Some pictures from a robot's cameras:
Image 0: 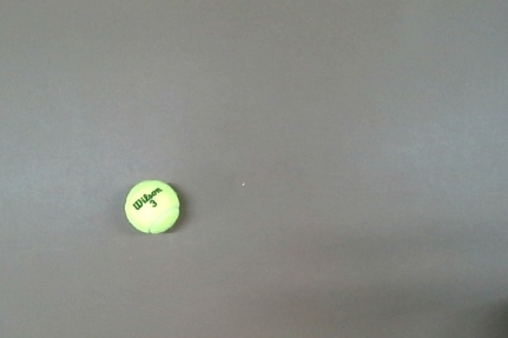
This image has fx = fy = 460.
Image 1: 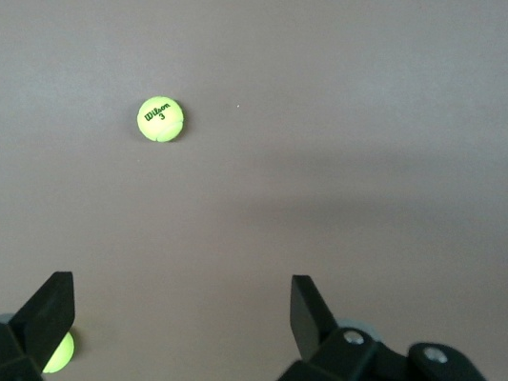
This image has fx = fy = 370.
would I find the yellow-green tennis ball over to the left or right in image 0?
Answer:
Left.
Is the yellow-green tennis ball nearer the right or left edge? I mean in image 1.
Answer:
Left.
